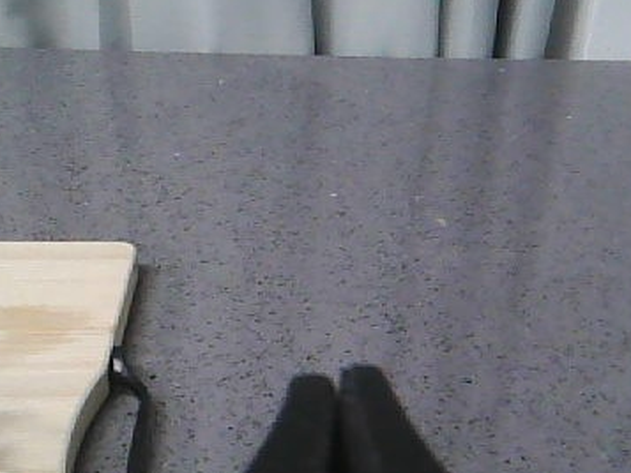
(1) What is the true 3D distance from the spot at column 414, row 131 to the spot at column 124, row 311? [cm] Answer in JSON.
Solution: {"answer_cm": 28.9}
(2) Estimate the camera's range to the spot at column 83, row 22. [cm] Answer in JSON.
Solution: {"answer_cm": 75.3}
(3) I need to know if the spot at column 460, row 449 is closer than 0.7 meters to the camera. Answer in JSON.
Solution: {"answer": true}
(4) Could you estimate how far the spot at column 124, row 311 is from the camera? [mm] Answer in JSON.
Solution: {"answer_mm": 429}
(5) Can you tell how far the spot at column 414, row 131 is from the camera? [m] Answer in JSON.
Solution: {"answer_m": 0.635}
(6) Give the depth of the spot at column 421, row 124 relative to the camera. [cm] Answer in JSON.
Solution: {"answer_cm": 64.4}
